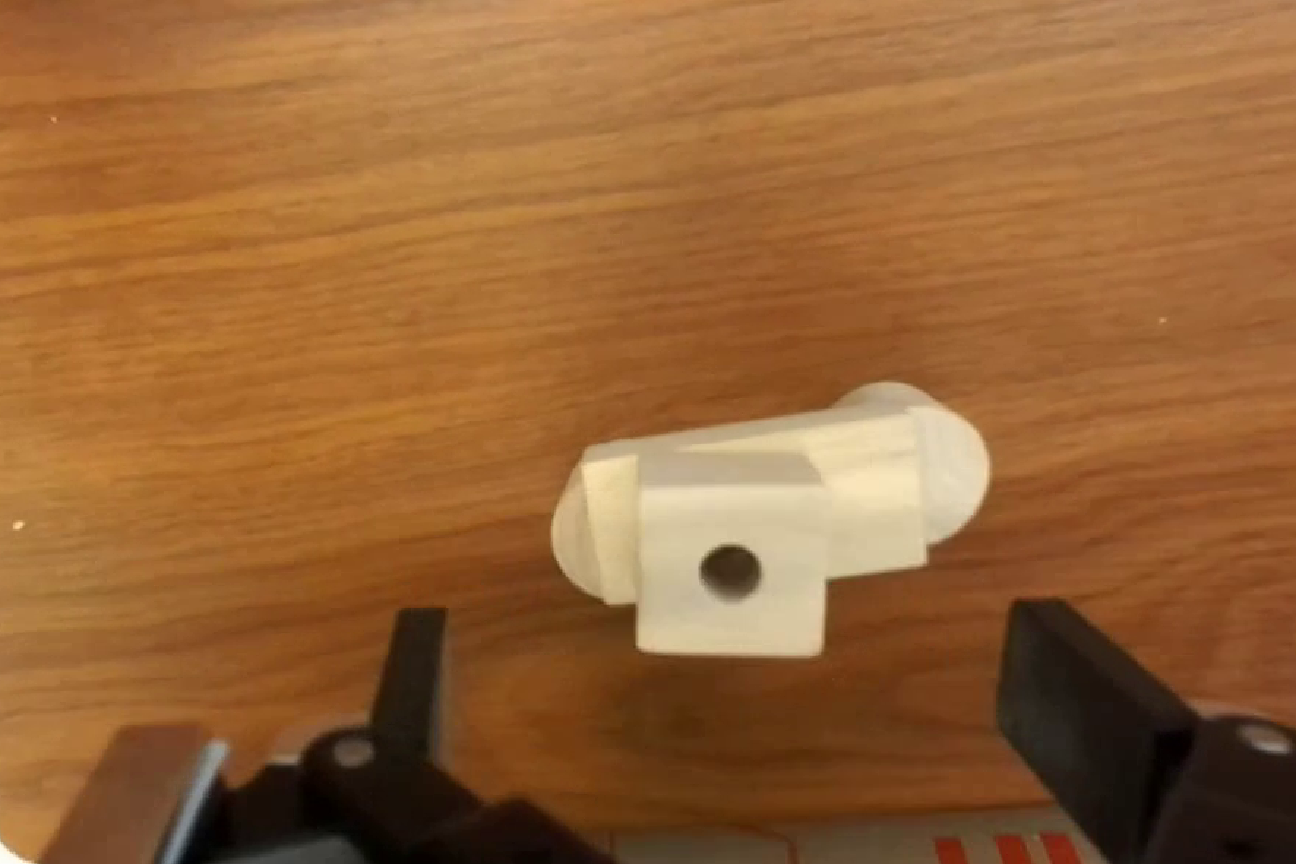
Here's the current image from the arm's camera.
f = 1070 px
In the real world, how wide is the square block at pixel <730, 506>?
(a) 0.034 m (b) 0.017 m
a
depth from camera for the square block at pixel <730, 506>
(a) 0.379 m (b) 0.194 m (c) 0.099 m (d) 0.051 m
b
